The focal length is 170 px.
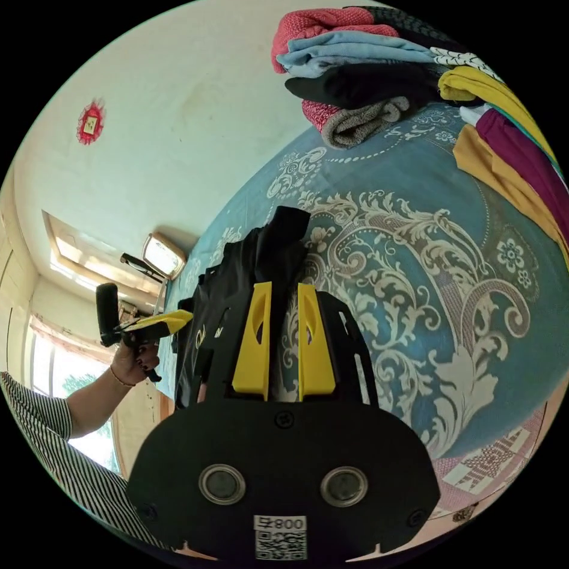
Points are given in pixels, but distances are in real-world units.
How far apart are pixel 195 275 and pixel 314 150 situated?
0.736 meters

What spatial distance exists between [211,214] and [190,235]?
23.9cm

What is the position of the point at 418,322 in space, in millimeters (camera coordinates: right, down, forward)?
(127, 34, 127)

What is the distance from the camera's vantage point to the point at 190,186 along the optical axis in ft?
2.376

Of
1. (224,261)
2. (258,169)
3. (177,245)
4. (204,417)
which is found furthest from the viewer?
(177,245)

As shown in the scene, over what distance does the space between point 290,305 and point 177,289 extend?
1070mm

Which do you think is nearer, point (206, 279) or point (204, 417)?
point (204, 417)

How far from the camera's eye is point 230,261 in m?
0.467

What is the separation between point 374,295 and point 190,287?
0.837m

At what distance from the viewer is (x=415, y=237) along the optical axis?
0.511 feet

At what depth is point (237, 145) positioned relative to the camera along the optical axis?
594mm

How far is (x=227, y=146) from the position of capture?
0.588m

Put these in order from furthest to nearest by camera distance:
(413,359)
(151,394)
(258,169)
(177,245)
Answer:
(151,394) → (177,245) → (258,169) → (413,359)

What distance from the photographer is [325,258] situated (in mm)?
240

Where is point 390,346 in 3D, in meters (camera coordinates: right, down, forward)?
(0.104, 0.059, 0.138)

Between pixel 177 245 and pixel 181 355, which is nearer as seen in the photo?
pixel 181 355

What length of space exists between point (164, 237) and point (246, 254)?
38.63 inches

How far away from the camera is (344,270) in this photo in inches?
8.24

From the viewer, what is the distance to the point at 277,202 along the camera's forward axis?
1.390 feet

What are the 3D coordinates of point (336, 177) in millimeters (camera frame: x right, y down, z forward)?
(105, -217, 293)

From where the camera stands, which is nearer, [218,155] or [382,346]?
[382,346]

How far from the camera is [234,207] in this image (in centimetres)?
69.3

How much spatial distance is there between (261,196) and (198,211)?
553mm
